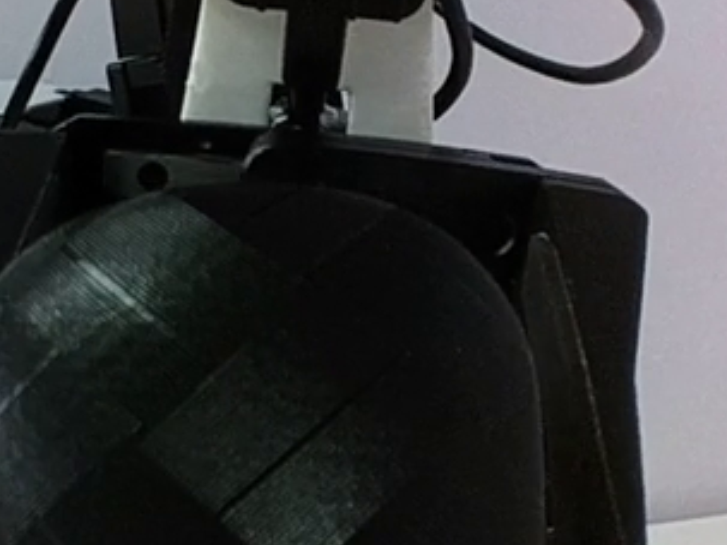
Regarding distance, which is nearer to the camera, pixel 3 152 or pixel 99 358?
pixel 99 358

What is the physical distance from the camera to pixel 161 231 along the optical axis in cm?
7.5

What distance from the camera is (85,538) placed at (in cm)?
6.4

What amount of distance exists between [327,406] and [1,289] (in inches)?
1.34

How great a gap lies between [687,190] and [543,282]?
0.550 meters

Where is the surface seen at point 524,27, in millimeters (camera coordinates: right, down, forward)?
(118, -173, 569)

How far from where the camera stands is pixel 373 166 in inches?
5.75

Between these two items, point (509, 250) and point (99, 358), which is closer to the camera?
point (99, 358)

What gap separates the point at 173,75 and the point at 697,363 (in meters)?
0.574

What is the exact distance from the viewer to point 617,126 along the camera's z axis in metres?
0.597

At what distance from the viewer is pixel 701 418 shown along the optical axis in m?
0.687

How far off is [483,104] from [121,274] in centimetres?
53.6

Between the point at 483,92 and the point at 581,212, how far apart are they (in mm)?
465

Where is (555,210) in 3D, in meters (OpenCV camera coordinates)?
(0.032, -0.010, 0.135)

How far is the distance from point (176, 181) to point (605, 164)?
1.685 feet

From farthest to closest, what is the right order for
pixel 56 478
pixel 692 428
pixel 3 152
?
pixel 692 428 > pixel 3 152 > pixel 56 478

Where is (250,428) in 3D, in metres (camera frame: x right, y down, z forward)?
(-0.009, 0.013, 0.068)

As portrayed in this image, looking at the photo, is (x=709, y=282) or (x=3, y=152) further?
(x=709, y=282)

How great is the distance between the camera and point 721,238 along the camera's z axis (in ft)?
2.078

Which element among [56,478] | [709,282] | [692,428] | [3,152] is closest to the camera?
[56,478]

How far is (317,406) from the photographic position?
0.069m

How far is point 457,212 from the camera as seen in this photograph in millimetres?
145

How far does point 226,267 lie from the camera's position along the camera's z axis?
2.89 inches
